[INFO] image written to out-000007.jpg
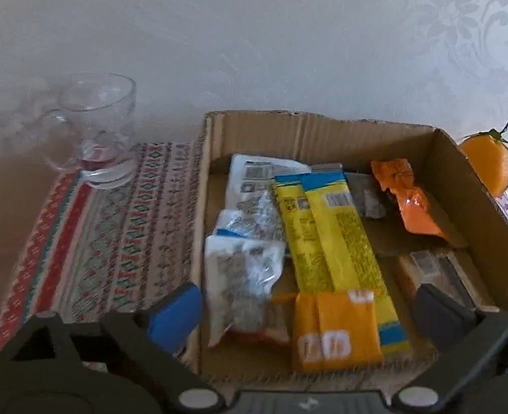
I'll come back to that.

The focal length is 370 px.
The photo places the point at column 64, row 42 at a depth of 33.6 cm.
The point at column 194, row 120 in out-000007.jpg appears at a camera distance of 41.1 cm.
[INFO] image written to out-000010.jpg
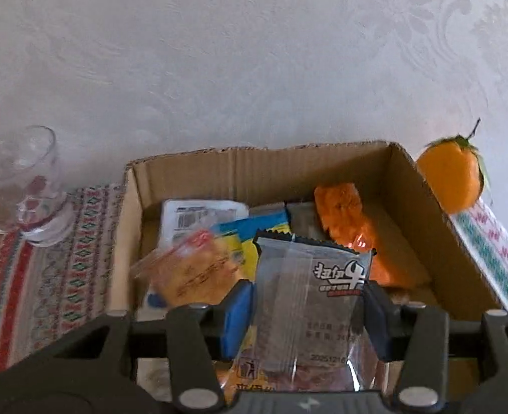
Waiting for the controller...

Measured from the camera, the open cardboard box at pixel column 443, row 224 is 26.8 cm away.
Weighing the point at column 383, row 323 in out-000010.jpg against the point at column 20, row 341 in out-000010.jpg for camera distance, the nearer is the point at column 383, row 323 in out-000010.jpg.
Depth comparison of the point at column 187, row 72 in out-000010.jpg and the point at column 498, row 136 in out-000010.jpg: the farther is the point at column 498, row 136 in out-000010.jpg.
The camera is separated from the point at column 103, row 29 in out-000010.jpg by 28.3 cm.
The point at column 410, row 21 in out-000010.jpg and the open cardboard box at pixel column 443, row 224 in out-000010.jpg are 20.5 cm apart.
